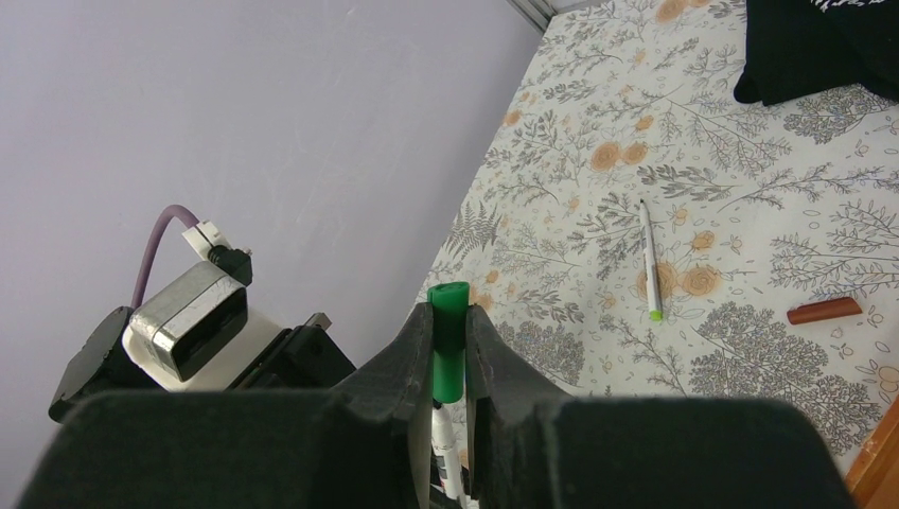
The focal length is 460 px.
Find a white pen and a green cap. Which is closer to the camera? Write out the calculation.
White pen: at (653, 297), depth: about 42.8 cm
Green cap: at (447, 296), depth: about 13.7 cm
Depths: 13.7 < 42.8
Answer: green cap
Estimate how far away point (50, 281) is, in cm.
55.0
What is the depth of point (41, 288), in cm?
54.7
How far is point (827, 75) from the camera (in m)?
0.373
